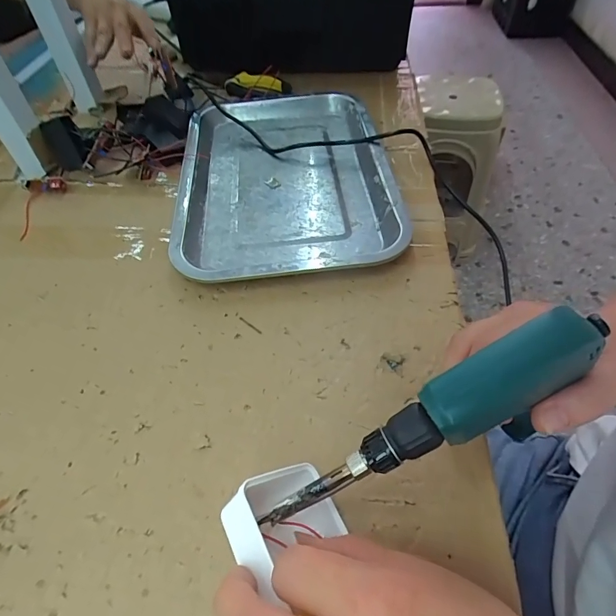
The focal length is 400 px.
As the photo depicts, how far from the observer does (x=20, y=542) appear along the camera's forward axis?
0.227m

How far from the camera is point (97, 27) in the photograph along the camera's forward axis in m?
0.492

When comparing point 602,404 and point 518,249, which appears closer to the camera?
point 602,404

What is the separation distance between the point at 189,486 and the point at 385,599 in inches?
5.78

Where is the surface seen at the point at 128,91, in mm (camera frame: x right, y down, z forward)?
(-254, -306, 562)

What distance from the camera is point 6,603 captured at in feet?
0.688

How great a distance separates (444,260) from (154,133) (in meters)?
0.369

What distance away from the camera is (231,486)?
0.793 feet

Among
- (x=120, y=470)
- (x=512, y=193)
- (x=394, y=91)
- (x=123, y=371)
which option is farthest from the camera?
(x=512, y=193)

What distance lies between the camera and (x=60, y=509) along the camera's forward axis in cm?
23.7

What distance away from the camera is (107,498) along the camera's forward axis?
9.45 inches

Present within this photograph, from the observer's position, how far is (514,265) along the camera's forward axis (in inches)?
57.01

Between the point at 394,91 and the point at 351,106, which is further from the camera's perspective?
the point at 394,91

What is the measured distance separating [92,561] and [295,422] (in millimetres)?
135

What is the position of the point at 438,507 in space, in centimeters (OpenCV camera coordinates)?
(7.5, 11.5, 22.9)

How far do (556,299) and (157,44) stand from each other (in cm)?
137.8

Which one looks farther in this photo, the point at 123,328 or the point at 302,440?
the point at 123,328

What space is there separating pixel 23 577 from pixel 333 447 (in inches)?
7.24

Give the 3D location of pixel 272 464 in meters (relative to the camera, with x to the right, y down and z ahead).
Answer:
(-0.022, 0.098, 0.249)

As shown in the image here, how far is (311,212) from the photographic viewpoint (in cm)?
38.9

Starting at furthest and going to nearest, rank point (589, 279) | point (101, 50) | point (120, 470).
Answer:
point (589, 279) > point (101, 50) > point (120, 470)

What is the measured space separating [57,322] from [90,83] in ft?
1.223

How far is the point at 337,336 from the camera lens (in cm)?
30.4
